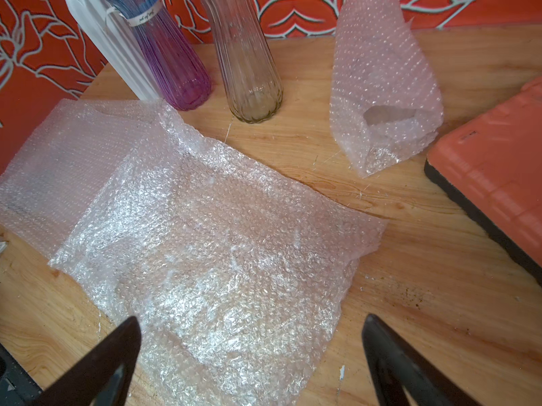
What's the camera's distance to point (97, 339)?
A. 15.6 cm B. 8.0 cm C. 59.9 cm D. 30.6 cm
D
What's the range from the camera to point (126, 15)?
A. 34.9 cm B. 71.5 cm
A
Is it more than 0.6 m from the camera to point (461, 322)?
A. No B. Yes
A
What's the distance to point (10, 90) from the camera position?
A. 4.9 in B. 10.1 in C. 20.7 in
C
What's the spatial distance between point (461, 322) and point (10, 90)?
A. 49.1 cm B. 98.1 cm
B
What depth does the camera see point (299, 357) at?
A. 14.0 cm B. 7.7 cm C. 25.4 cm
C
